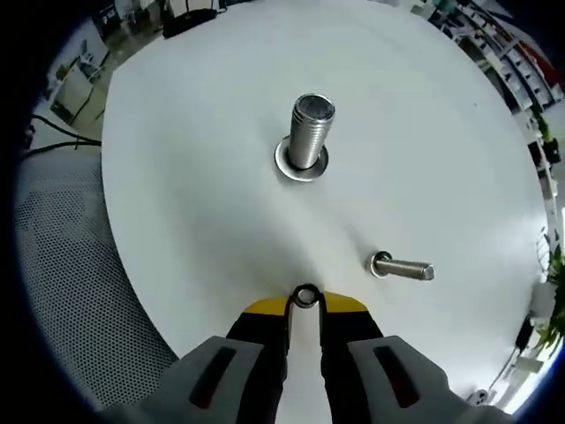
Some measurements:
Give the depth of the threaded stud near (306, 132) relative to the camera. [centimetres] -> about 8.5 centimetres
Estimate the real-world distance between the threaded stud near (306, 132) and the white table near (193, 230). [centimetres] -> about 10.4 centimetres
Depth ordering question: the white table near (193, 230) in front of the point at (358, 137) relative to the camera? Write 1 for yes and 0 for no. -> 1
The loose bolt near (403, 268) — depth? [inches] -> about 3.5 inches
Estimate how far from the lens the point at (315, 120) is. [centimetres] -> about 7.5 centimetres
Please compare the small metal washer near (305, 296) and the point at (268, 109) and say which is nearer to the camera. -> the small metal washer near (305, 296)
